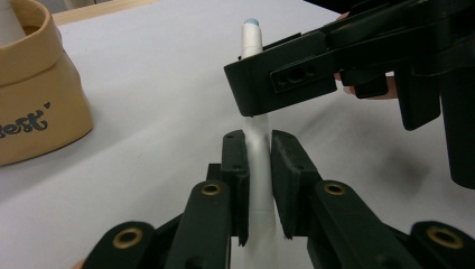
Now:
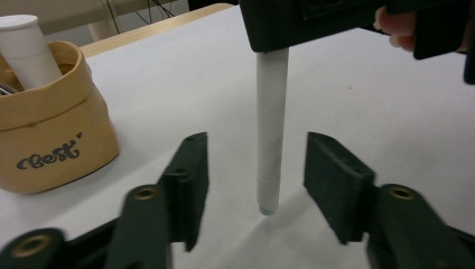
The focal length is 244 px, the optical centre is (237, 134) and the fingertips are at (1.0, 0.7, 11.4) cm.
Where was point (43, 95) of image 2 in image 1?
[2, 56]
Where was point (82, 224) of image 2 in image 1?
[53, 201]
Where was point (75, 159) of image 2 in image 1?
[43, 131]
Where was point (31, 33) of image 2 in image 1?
out of view
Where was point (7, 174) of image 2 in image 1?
out of view
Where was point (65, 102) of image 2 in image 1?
[30, 67]
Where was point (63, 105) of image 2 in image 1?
[27, 70]
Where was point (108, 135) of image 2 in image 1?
[80, 107]
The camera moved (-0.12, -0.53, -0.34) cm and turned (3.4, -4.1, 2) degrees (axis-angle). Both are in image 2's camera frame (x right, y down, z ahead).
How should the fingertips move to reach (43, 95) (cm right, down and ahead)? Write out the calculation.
Same point in image 1: (2, 56)
Lens distortion: small
Without the rotation = (2, 56) rotated by (-3.4, 4.1, -2) degrees = (35, 83)
Disparity in y = 83 - 95 = -12 px
Pixels from centre = 83 - 134 = -51 px
Depth = (focal length · move down - pixels from centre · move ahead) / disparity = (244 · (-0.53) - (-51) · (-0.34)) / (-12) = (-129.32 - 17.34) / (-12) = -146.66 / (-12) = 12.2 cm
Right of the camera = (x - centre x) · depth / focal length = (43 - 237) · 12.2 / 244 = -9.7 cm
Down from the camera = (y - centre y) · depth / focal length = (95 - 134) · 12.2 / 244 = -1.9 cm
From the fingertips = (right, down, depth) - fingertips = (-9.7, -1.9, 12.2) - (1.0, 0.7, 11.4) = (-10.7, -2.6, 0.8) cm
Between the fingers? no
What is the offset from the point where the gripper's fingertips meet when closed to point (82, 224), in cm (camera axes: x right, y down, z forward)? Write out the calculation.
Same point in image 1: (53, 201)
Lens distortion: small
Without the rotation = (53, 201) rotated by (-3.4, 4.1, -2) degrees = (79, 219)
Disparity in y = 219 - 224 = -5 px, too small to triangulate
Estimated depth ≈ 15.4 cm
Right of the camera = (x - centre x) · depth / focal length = (82 - 237) · 15.4 / 244 = -9.8 cm
Down from the camera = (y - centre y) · depth / focal length = (224 - 134) · 15.4 / 244 = 5.7 cm
From the fingertips = (right, down, depth) - fingertips = (-9.8, 5.7, 15.4) - (1.0, 0.7, 11.4) = (-10.8, 5.0, 4.0) cm
Between the fingers? no
